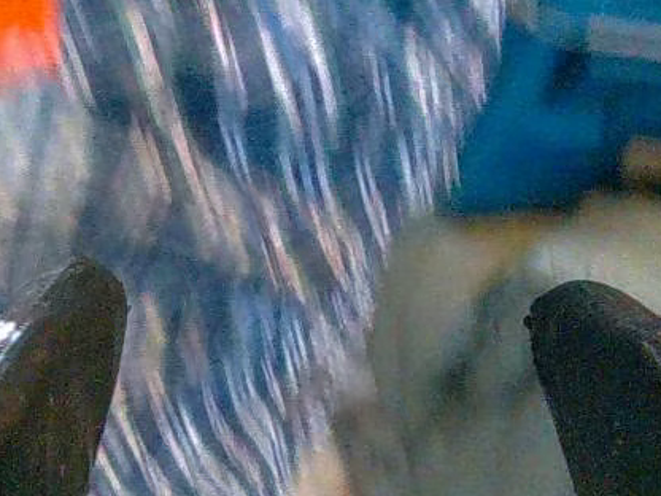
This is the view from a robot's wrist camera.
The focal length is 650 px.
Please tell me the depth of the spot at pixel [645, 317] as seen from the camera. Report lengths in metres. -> 0.086 m
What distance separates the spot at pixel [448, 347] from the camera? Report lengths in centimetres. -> 61.8 cm
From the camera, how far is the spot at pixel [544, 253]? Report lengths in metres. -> 0.541 m
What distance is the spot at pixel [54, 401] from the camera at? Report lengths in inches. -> 2.7 in
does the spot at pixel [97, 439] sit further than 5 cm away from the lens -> Yes
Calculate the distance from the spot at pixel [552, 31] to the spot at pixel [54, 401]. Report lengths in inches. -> 18.1 in
